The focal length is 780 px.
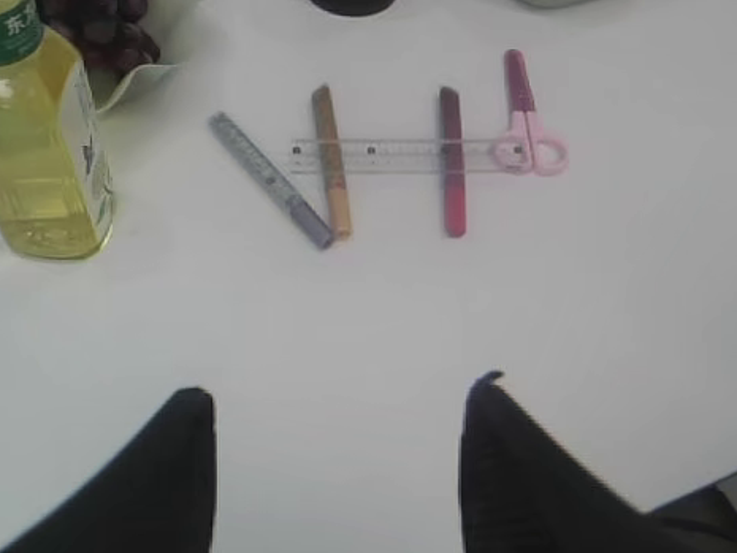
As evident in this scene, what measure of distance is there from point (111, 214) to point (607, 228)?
320 millimetres

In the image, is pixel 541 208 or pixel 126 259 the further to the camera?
pixel 541 208

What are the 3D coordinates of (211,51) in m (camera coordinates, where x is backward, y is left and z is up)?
(-0.573, 0.118, 0.169)

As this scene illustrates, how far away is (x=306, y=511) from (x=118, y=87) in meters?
0.283

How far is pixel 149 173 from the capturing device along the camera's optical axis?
19.90 inches

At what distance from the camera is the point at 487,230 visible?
0.513m

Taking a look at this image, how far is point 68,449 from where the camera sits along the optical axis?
1.327 ft

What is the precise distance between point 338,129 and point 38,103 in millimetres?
229

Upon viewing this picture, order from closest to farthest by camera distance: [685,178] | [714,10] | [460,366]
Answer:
[460,366] → [685,178] → [714,10]

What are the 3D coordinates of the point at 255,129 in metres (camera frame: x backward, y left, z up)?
(-0.536, 0.078, 0.103)

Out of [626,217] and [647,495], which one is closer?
[647,495]

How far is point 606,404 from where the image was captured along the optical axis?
457 millimetres

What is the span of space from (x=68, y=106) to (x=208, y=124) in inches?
6.32

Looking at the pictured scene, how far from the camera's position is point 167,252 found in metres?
0.474

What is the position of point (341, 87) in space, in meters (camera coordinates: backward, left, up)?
(-0.567, 0.020, 0.139)

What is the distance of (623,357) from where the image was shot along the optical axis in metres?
0.475

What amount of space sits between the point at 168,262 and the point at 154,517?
0.400 metres

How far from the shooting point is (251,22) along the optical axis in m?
0.593

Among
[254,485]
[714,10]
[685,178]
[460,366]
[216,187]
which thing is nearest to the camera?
[254,485]

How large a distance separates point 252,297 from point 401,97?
20.1 centimetres

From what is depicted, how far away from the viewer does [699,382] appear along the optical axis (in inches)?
18.60

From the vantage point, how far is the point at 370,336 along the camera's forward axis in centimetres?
46.1

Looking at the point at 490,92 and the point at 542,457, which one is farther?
the point at 490,92
